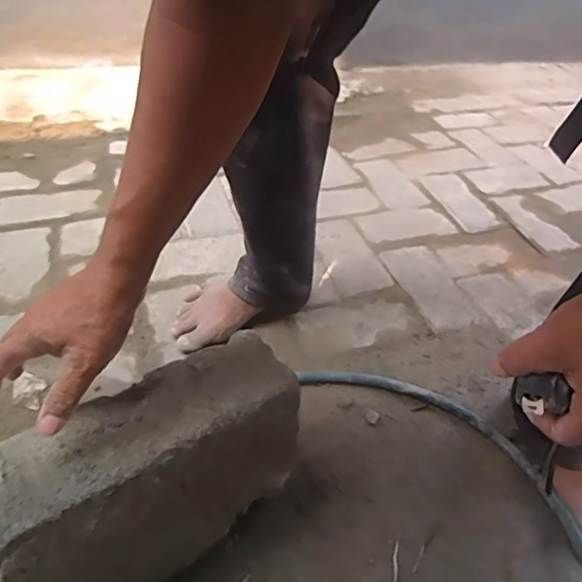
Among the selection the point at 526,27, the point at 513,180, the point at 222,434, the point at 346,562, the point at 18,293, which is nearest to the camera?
the point at 222,434

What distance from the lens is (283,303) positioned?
0.80 metres

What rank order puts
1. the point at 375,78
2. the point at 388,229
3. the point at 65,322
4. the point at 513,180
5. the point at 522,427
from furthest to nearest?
the point at 375,78, the point at 513,180, the point at 388,229, the point at 522,427, the point at 65,322

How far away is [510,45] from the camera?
5.124 feet

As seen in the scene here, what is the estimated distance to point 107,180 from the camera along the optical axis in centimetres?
106.1

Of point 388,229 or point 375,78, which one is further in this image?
point 375,78

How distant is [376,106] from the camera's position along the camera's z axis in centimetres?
136.5

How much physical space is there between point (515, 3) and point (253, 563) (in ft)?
5.48

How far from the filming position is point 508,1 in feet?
4.91

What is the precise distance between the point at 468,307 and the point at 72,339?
2.185ft

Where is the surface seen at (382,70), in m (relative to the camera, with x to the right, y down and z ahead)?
(0.259, -0.625, 1.412)

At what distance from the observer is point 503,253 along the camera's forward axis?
0.96 meters

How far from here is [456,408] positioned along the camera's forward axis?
0.73m

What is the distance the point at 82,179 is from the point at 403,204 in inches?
26.32

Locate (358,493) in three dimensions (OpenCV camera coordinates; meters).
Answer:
(0.083, 0.242, 0.635)

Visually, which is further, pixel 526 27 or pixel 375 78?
pixel 526 27

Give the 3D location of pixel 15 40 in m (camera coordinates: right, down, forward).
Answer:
(-0.628, -0.576, 1.183)

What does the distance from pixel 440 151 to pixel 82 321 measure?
104.8 centimetres

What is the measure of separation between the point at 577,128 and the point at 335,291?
1.632 ft

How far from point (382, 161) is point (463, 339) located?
54.9 centimetres

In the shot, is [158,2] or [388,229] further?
[388,229]

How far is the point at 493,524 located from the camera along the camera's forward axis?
0.62 metres

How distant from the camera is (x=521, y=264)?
950 millimetres
